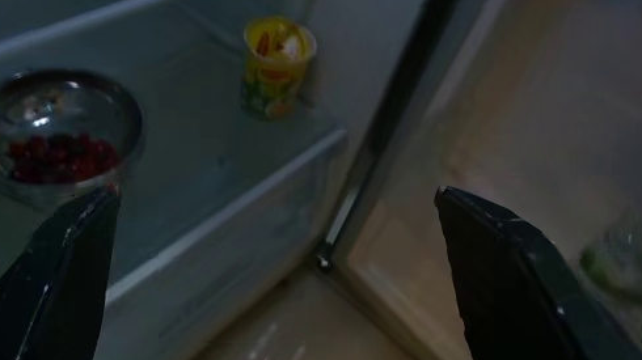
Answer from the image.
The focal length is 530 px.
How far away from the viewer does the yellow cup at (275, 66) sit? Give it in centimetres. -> I'd estimate 58.3 centimetres.
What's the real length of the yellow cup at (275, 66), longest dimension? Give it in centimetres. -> Around 11.3 centimetres, longest side.
